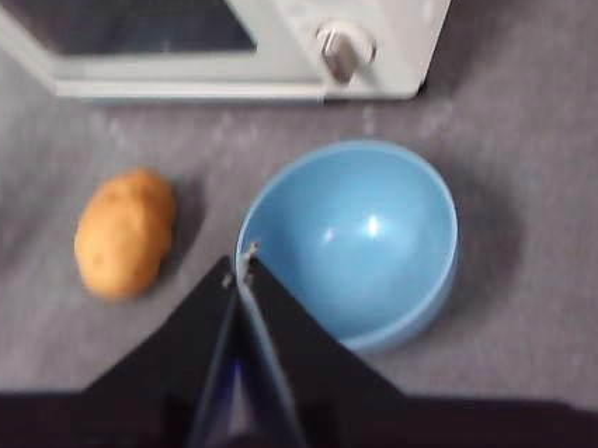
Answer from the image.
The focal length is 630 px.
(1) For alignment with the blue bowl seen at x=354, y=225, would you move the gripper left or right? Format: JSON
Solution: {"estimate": "right"}
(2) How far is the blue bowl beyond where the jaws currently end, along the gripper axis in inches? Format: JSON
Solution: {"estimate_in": 9.0}
